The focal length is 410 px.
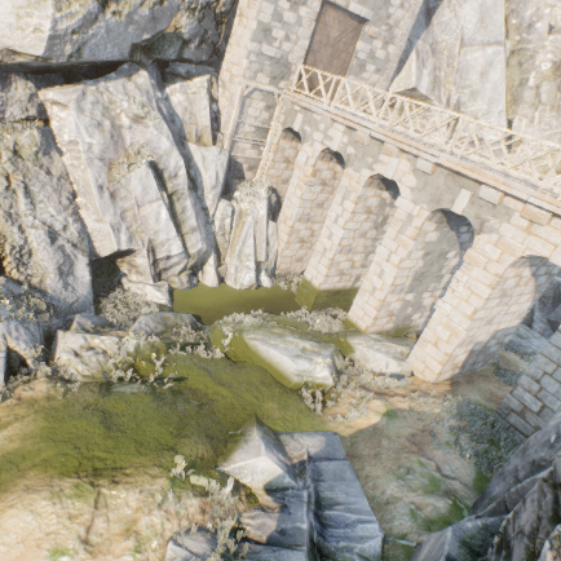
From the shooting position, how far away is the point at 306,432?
11.1 meters

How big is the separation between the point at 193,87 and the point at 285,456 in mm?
15656

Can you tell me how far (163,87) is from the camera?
17.6m

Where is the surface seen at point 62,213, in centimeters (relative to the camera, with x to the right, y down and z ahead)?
(-778, -237, 1413)

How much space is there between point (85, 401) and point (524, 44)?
30110 mm

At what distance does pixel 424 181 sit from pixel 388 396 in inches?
279

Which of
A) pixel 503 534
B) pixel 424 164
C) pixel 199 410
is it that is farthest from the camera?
pixel 424 164

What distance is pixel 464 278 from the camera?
13087mm

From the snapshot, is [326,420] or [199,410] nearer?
[199,410]

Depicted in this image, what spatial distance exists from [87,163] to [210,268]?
6699 mm

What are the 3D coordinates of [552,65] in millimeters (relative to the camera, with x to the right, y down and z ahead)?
(16061, -12814, 25403)

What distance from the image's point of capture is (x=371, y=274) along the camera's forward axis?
1593 cm

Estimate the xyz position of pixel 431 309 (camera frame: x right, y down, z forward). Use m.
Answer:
(6.38, 1.23, 18.29)

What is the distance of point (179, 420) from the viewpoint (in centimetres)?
1016

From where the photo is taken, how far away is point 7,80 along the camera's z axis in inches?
519

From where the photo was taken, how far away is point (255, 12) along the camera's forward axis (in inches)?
659

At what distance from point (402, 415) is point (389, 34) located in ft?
60.6

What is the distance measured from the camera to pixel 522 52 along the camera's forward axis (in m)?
25.6

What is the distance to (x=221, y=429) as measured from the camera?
415 inches

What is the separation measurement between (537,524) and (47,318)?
1287 centimetres

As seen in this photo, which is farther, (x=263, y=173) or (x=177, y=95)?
(x=263, y=173)

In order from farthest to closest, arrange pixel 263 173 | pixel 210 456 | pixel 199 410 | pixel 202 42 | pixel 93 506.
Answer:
1. pixel 263 173
2. pixel 202 42
3. pixel 199 410
4. pixel 210 456
5. pixel 93 506

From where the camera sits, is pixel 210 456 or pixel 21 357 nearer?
pixel 210 456
